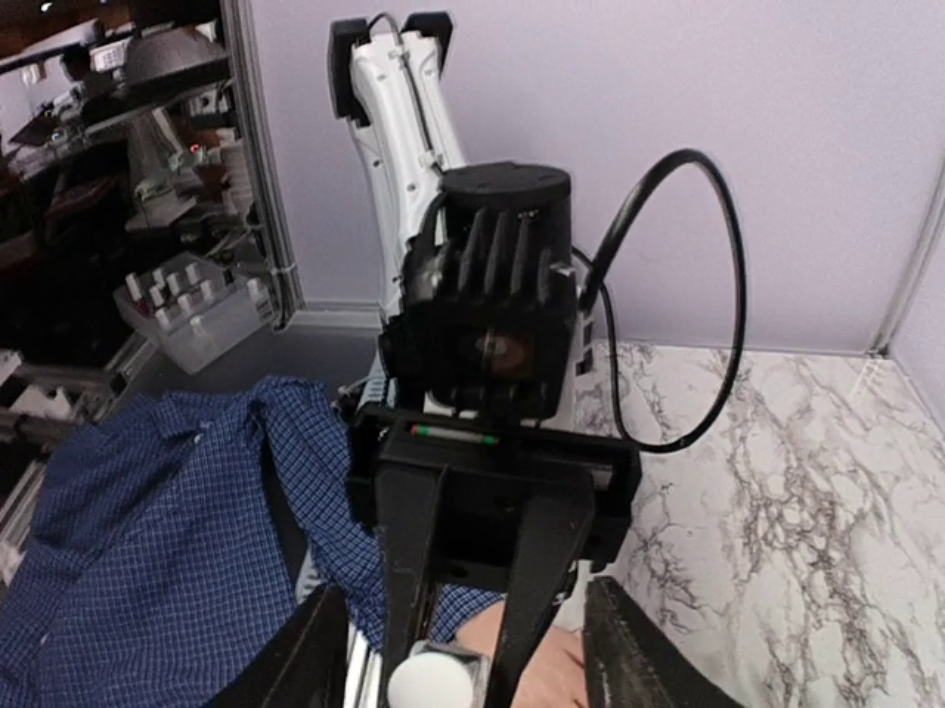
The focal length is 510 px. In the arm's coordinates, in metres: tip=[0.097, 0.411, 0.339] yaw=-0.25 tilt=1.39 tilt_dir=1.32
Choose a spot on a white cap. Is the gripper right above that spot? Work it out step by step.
White cap: at (431, 679)
Going straight down, the gripper lands at: (467, 659)
Offset right in the image: about -0.009 m
Offset up in the image: about -0.005 m
Image right, in the arm's axes = (cos(yaw), sin(yaw)) = (cos(-0.25), sin(-0.25)) = (0.969, -0.247)
Image up, in the arm's axes = (-sin(yaw), cos(yaw)) = (0.247, 0.969)
Move = offset right * image right + offset up * image up = -0.009 * (0.969, -0.247) + (-0.005) * (0.247, 0.969) = (-0.010, -0.003) m
New position = tip + move = (0.097, 0.411) + (-0.010, -0.003) = (0.087, 0.408) m
Distance to move = sqrt((-0.010)^2 + (-0.003)^2) = 0.010 m
Lined up (within 0.02 m)? 0.010 < 0.02, so yes
